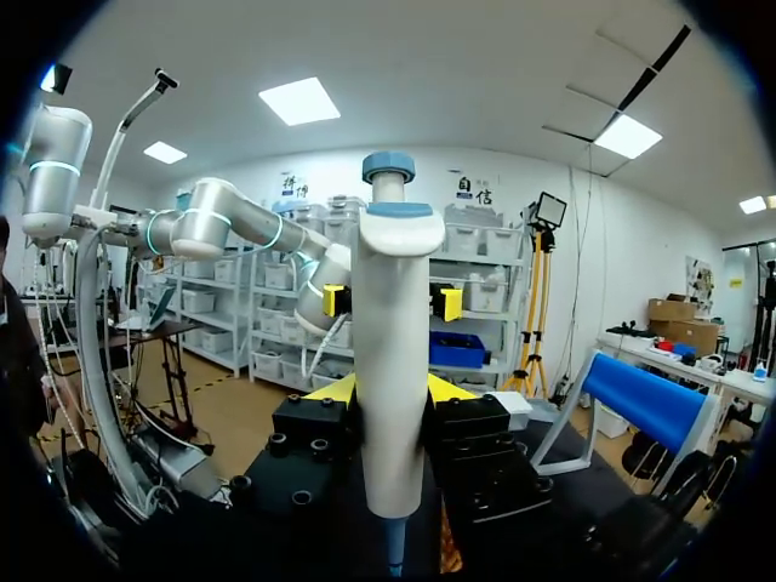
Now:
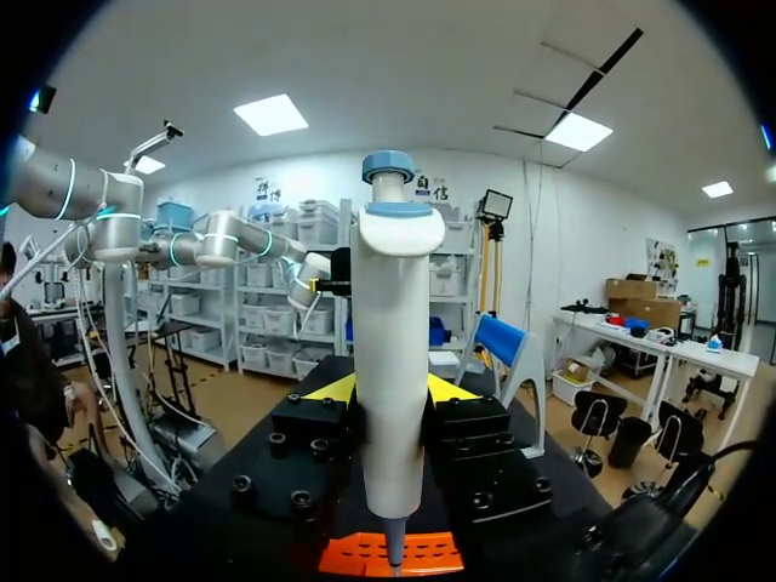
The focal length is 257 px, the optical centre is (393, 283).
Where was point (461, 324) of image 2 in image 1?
[500, 344]
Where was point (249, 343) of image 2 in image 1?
[262, 350]
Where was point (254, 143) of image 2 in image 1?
[281, 134]
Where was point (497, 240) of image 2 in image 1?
[546, 251]
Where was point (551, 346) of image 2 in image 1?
[591, 371]
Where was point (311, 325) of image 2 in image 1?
[334, 337]
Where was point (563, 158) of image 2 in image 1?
[610, 165]
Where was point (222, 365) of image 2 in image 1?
[232, 370]
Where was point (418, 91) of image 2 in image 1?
[464, 80]
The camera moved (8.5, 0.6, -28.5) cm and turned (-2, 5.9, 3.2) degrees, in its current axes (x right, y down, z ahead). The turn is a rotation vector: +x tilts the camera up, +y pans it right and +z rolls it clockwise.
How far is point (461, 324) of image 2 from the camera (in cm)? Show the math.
Same point in image 1: (500, 344)
Lens distortion: too large to triangulate
Estimated depth: about 265.4 cm
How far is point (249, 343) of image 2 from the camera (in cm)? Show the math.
Same point in image 1: (262, 350)
Lens distortion: too large to triangulate
Estimated depth: about 240.3 cm
